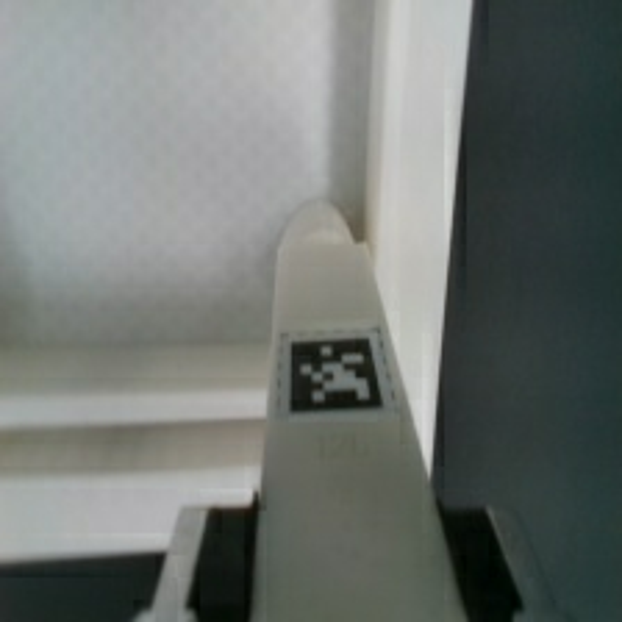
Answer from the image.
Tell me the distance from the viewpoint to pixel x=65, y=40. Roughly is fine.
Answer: Looks like 16 centimeters.
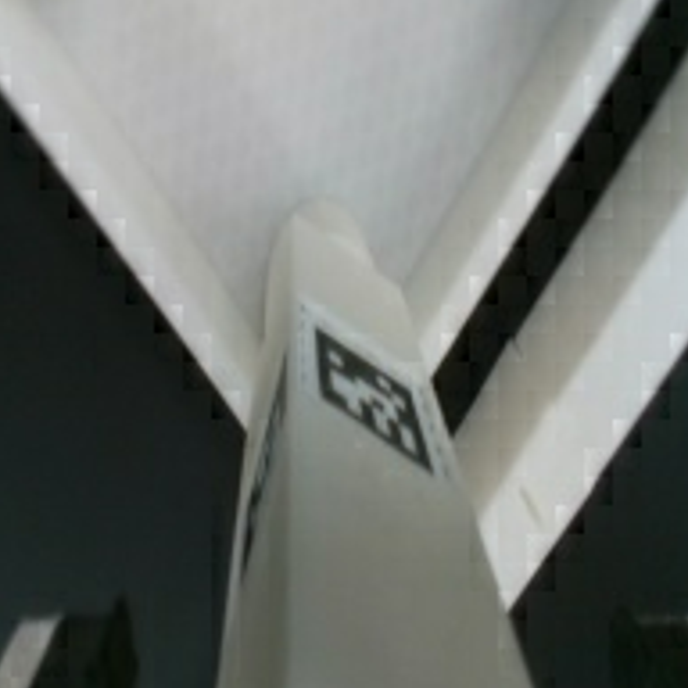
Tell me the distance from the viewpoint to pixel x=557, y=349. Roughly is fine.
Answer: Looks like 17 centimeters.
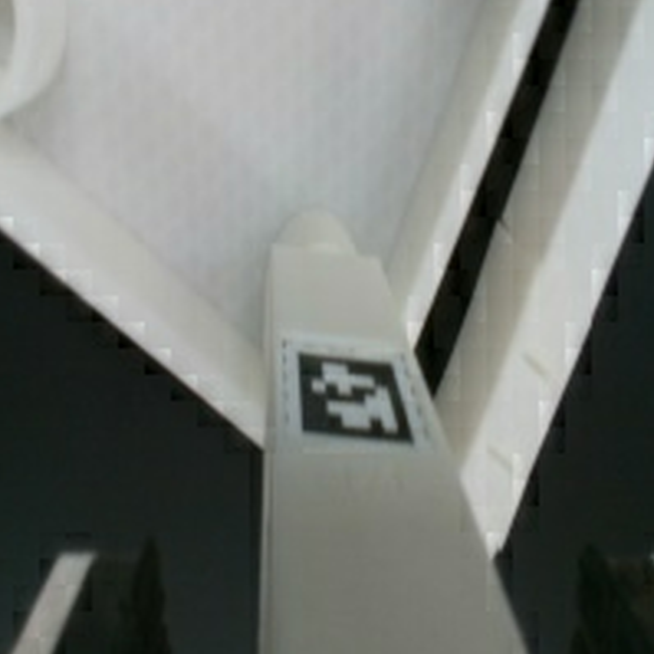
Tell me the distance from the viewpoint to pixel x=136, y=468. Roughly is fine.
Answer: Looks like 19 centimeters.
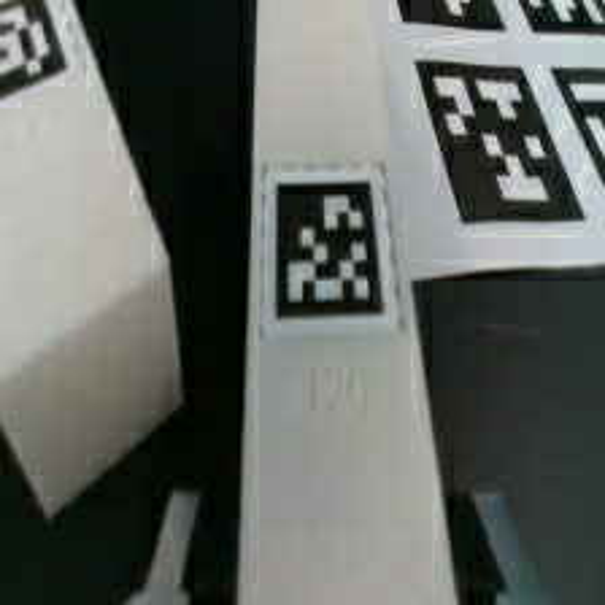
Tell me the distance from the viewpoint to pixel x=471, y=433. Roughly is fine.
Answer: Looks like 11 centimeters.
